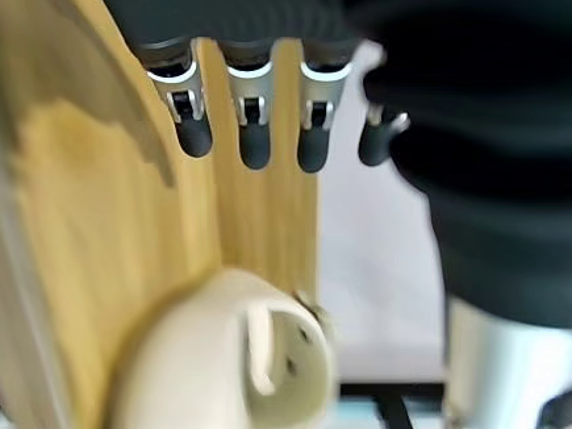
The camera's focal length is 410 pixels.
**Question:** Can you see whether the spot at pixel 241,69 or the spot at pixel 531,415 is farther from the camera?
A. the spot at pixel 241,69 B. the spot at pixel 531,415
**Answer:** A

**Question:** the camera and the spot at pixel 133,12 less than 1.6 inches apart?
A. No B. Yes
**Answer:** A

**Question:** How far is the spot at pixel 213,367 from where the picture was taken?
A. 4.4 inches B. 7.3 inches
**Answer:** B

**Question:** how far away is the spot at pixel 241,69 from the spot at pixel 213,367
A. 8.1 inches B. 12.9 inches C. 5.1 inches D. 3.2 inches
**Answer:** C

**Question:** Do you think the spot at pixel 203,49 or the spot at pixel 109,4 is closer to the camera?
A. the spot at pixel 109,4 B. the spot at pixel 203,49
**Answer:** A

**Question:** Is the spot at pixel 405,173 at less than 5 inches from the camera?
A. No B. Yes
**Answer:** B

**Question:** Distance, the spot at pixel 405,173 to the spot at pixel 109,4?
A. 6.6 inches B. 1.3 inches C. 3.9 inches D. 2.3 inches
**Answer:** D

